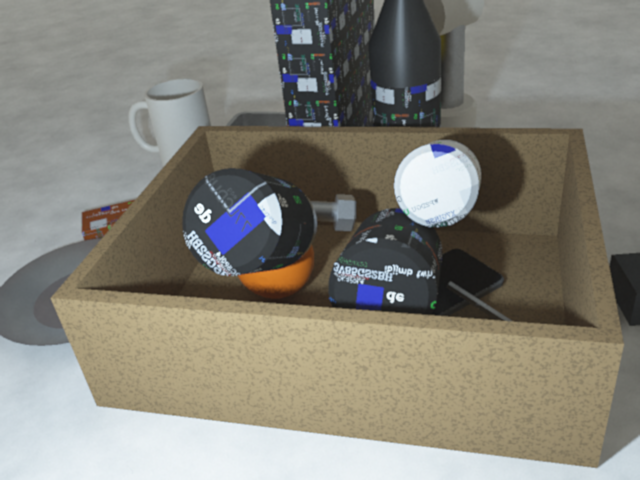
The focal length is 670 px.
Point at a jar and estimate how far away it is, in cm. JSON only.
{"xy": [247, 222], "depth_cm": 49.7}
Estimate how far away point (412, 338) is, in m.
0.440
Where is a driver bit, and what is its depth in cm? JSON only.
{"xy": [476, 302], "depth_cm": 60.3}
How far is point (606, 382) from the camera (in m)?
0.424
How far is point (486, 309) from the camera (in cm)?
59.8
